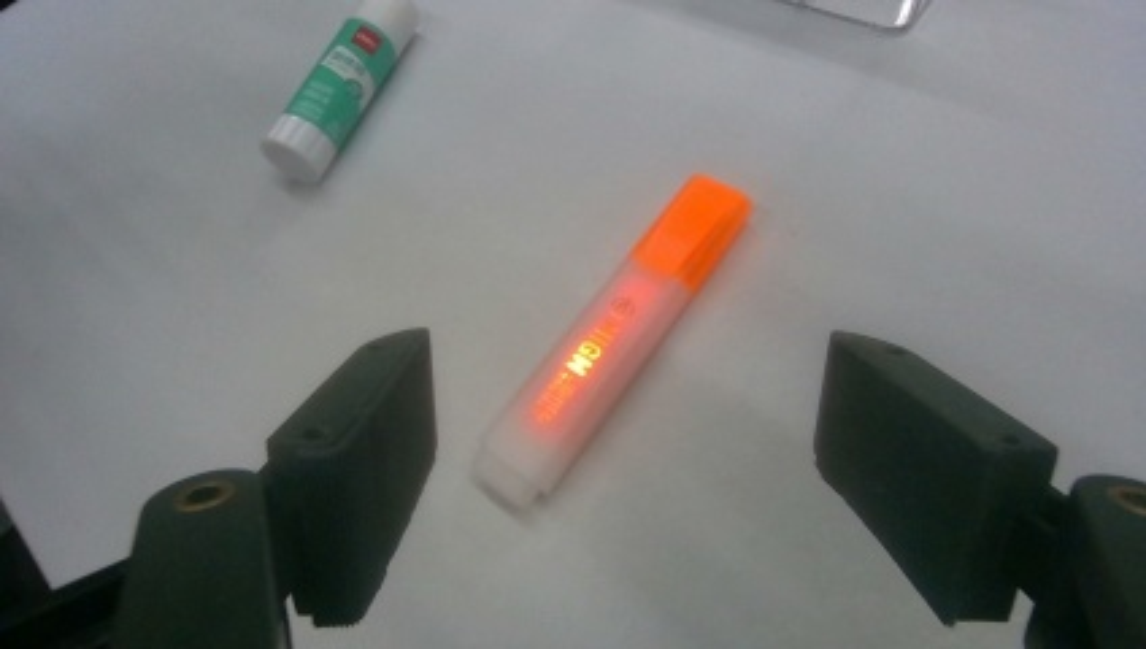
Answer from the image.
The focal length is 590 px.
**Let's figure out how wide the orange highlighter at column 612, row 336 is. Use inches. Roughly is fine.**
1 in

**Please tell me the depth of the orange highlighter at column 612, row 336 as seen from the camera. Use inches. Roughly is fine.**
7 in

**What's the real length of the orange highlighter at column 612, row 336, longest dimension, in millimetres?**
119 mm

